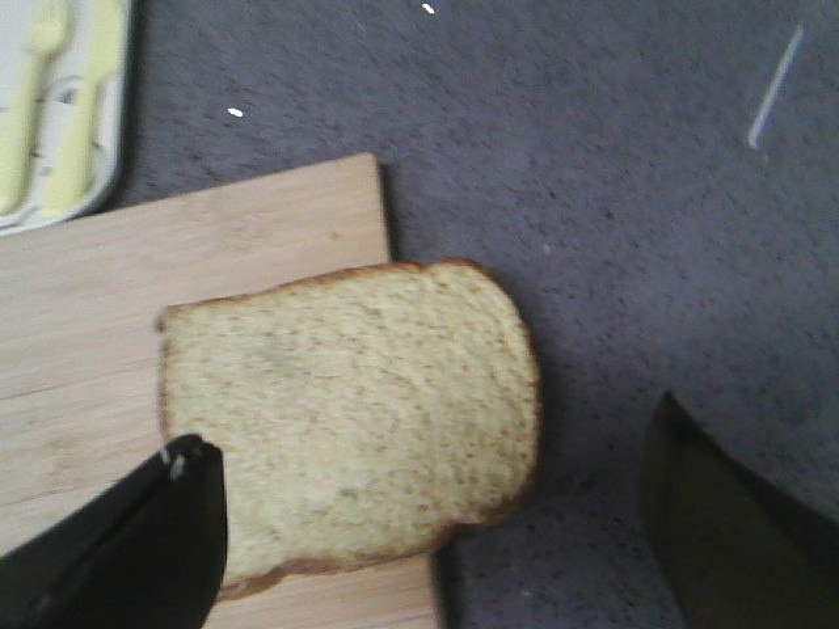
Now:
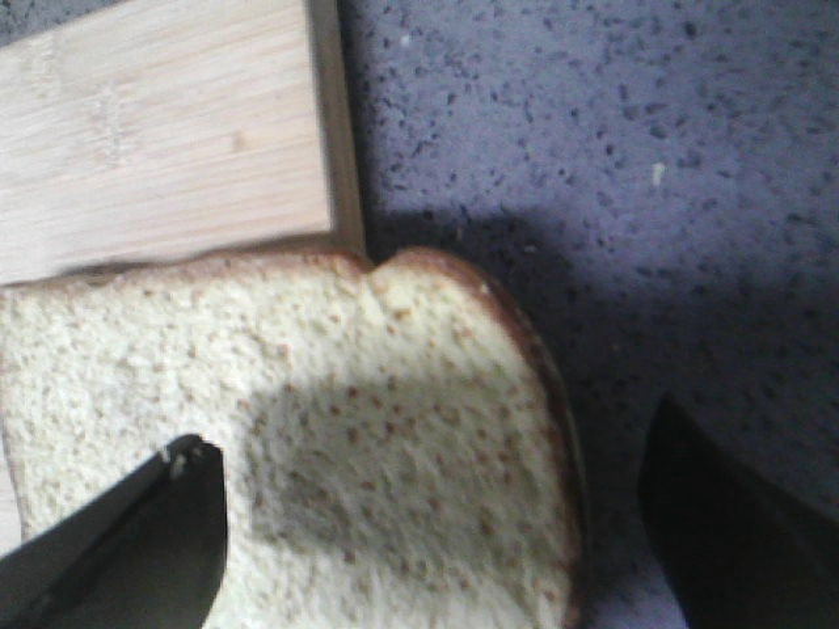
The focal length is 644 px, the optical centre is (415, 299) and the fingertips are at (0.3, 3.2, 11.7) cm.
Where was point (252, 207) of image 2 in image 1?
[344, 263]
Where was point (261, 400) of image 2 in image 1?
[364, 336]
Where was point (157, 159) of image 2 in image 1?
[279, 247]
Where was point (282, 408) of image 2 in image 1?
[376, 338]
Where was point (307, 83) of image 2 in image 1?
[378, 208]
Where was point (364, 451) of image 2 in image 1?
[426, 350]
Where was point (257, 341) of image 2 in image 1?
[363, 307]
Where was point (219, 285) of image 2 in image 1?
[341, 282]
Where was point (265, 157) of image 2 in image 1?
[351, 242]
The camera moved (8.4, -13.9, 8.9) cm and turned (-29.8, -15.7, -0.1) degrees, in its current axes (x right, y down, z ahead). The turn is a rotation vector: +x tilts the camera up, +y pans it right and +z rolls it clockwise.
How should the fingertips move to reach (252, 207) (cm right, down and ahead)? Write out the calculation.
Same point in image 1: (344, 263)
Lens distortion: small
With the camera's turn undone = (344, 263) rotated by (29.8, 15.7, 0.1) degrees = (530, -124)
Disparity in y = -124 - 207 = -331 px
Pixels from centre = -124 - 299 = -423 px
Depth = (focal length × move down - pixels from centre × move ahead) / disparity = (644 × (-13.9) - (-423) × 8.9) / (-331) = (-8951.6 - (-3764.7)) / (-331) = -5186.9 / (-331) = 15.7 cm
Right of the camera = (x - centre x) × depth / focal length = (252 - 415) × 15.7 / 644 = -4.0 cm
Down from the camera = (y - centre y) × depth / focal length = (207 - 299) × 15.7 / 644 = -2.2 cm
Offset = (right, down, depth) - fingertips = (-4.0, -2.2, 15.7) - (0.3, 3.2, 11.7) = (-4.3, -5.4, 4.0) cm
Between the fingers? no
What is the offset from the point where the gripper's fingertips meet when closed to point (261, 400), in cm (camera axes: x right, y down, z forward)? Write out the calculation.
Same point in image 1: (364, 336)
Lens distortion: small
With the camera's turn undone = (364, 336) rotated by (29.8, 15.7, 0.1) degrees = (551, -27)
Disparity in y = -27 - 400 = -427 px
Pixels from centre = -27 - 299 = -326 px
Depth = (focal length × move down - pixels from centre × move ahead) / disparity = (644 × (-13.9) - (-326) × 8.9) / (-427) = (-8951.6 - (-2901.4)) / (-427) = -6050.2 / (-427) = 14.2 cm
Right of the camera = (x - centre x) × depth / focal length = (261 - 415) × 14.2 / 644 = -3.4 cm
Down from the camera = (y - centre y) × depth / focal length = (400 - 299) × 14.2 / 644 = 2.2 cm
Offset = (right, down, depth) - fingertips = (-3.4, 2.2, 14.2) - (0.3, 3.2, 11.7) = (-3.7, -1.0, 2.5) cm
Between the fingers? no
